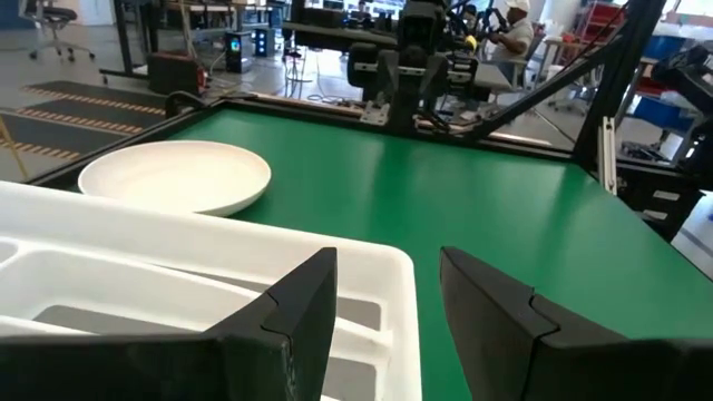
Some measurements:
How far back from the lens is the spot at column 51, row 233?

Around 30.9 cm.

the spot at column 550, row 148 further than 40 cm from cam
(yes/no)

yes

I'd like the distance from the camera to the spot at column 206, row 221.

29.7 cm.

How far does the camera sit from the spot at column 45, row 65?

Somewhere near 414.7 cm.

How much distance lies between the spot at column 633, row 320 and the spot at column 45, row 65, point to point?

The distance is about 572.5 cm.

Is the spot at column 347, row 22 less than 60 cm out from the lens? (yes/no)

no

